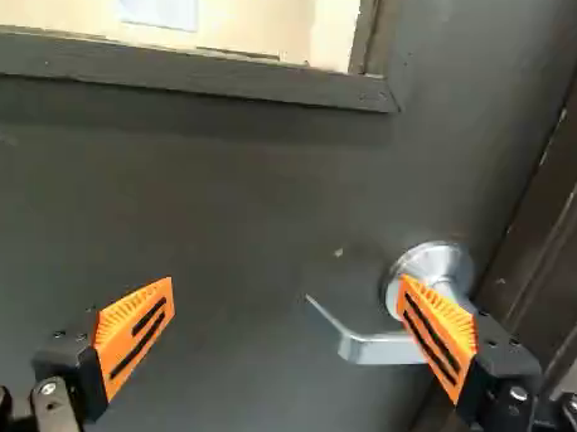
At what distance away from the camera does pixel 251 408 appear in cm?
31.2

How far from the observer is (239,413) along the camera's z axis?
0.312 metres

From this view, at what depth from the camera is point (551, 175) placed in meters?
0.241

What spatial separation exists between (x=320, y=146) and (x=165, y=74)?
4.21 inches

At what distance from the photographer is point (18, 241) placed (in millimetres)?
197

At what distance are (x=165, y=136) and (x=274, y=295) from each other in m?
0.151

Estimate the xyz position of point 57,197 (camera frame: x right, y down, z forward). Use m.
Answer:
(-0.152, -0.013, 0.191)

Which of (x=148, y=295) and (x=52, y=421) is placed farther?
(x=148, y=295)

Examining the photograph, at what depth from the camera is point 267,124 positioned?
0.654ft

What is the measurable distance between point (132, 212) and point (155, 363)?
146mm

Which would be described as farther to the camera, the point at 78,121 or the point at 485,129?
the point at 485,129

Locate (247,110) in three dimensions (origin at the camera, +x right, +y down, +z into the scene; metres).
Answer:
(-0.027, -0.068, 0.193)

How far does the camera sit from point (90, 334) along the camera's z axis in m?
0.124

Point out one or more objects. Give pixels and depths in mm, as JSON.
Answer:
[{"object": "lever handle", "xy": [373, 348], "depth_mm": 205}, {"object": "door", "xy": [179, 192], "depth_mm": 206}]

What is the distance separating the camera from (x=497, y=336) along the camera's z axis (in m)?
0.128

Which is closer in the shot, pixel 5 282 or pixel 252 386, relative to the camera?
pixel 5 282

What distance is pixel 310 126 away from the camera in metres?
0.205

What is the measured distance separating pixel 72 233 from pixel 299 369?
236 millimetres
